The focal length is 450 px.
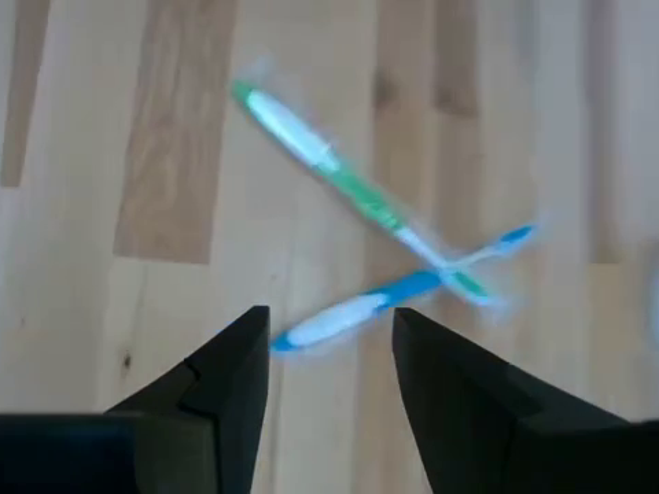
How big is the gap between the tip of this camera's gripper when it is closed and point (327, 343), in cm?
13.8

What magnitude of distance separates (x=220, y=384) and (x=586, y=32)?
40.8 centimetres

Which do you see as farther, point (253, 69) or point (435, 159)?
point (435, 159)

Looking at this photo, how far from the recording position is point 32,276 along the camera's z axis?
0.188 metres

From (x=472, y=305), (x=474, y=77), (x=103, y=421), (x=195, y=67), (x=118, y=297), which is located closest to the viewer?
(x=103, y=421)

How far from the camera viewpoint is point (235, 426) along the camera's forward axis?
6.9cm

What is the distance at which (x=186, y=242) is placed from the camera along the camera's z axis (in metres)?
0.218

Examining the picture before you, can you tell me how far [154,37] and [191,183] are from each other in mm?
79

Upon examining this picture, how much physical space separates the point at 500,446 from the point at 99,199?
0.658 feet

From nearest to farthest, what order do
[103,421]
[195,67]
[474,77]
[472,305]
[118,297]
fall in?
1. [103,421]
2. [118,297]
3. [195,67]
4. [472,305]
5. [474,77]

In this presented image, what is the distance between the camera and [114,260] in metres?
0.204

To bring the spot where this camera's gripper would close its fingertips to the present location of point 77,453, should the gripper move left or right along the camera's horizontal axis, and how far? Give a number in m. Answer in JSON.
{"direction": "left", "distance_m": 0.021}

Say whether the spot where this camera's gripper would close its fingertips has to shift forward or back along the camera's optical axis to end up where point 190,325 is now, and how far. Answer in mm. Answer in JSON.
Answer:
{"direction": "forward", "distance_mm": 105}

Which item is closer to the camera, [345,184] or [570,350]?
[345,184]

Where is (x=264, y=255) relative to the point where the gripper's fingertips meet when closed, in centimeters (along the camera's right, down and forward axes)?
(-3.5, -1.4, 12.5)

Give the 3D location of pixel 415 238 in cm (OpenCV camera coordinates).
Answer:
(5.0, -0.5, 27.1)

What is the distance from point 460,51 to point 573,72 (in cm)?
10.2

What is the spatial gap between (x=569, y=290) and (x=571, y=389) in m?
0.066

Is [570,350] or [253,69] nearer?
[253,69]

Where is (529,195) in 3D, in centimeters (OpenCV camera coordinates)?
(13.4, -3.5, 31.6)

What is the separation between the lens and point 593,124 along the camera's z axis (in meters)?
0.350

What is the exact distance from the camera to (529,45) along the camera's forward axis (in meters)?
0.333

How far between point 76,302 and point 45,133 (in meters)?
0.081

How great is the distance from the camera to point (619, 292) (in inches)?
13.36

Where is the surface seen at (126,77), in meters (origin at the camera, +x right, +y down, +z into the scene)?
(-0.102, -0.086, 0.216)

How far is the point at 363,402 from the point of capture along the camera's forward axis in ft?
0.811

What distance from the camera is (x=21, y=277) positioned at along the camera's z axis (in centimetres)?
18.7
